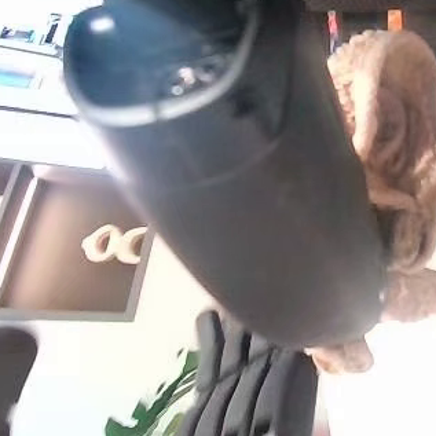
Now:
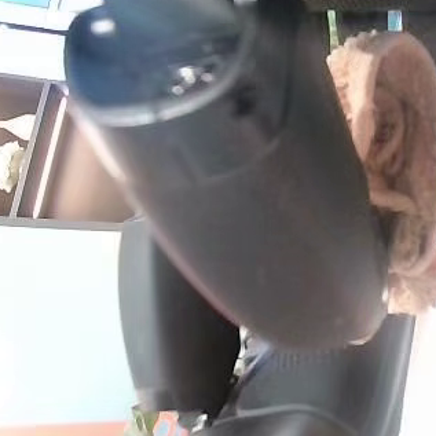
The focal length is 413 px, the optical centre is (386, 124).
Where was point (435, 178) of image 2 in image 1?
moved
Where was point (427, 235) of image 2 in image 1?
moved
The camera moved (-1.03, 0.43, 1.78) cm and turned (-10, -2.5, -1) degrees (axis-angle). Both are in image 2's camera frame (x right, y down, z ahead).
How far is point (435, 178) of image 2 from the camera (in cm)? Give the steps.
Match in image 1: it moved, so can't triangulate
Depth ≈ 9.8 cm
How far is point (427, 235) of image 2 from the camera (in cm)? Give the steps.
Match in image 1: it moved, so can't triangulate
Depth ≈ 9.8 cm
